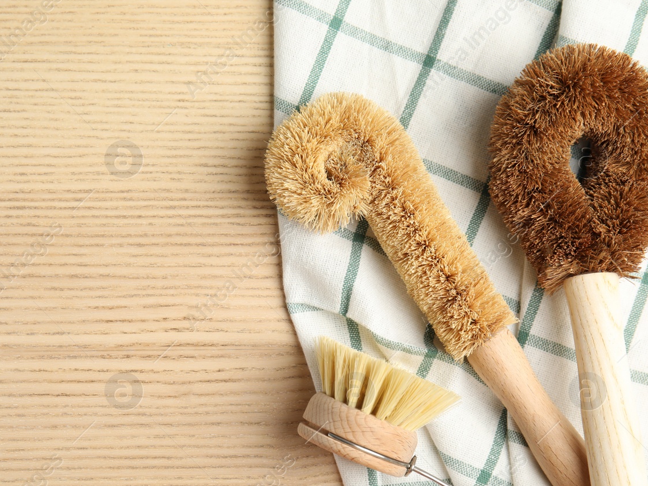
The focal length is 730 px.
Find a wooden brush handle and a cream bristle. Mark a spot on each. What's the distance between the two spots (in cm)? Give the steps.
Wooden brush handle: at (539, 424), depth ~ 35.0 cm
Cream bristle: at (380, 388), depth ~ 34.1 cm
Gap in the image plane ~ 8.0 cm
Depth gap = 35.0 - 34.1 = 0.9 cm
Total distance = sqrt(gap in the image plane**2 + depth gap**2) = sqrt(8.0**2 + 0.9**2) = 8.1 cm
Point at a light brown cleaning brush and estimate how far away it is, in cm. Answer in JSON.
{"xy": [426, 257], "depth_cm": 34.3}
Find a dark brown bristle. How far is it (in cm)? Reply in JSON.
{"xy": [611, 169], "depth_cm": 34.7}
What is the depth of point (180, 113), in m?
0.374
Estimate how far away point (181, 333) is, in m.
0.365
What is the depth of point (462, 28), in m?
0.373
